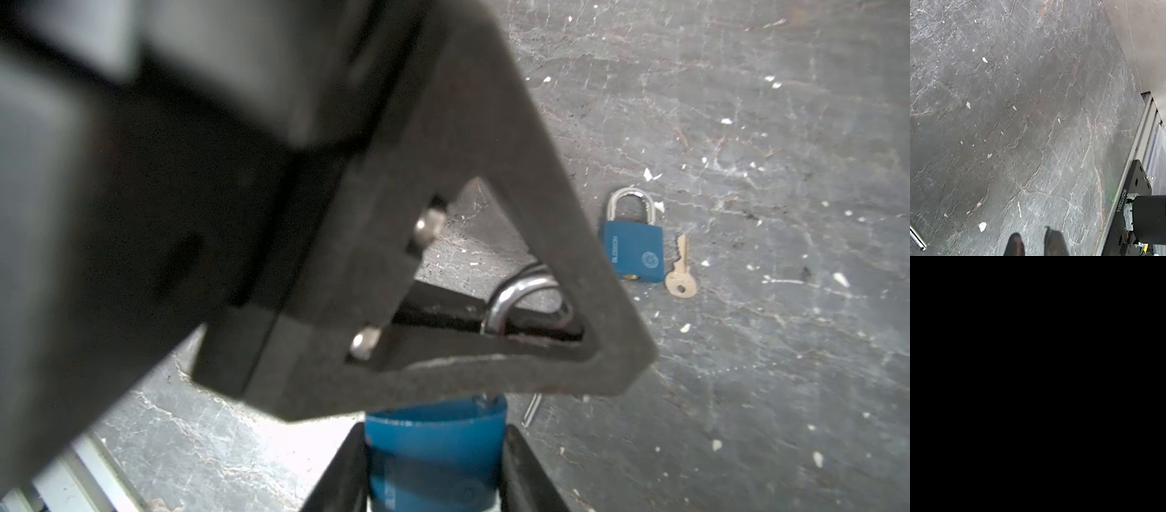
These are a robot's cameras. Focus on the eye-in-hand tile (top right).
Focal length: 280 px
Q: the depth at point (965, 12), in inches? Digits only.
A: 10.3
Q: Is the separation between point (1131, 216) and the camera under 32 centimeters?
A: no
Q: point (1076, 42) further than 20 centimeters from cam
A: yes
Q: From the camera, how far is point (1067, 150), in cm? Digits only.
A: 35.8
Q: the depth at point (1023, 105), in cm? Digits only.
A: 30.7
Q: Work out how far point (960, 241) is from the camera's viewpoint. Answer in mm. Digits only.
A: 226
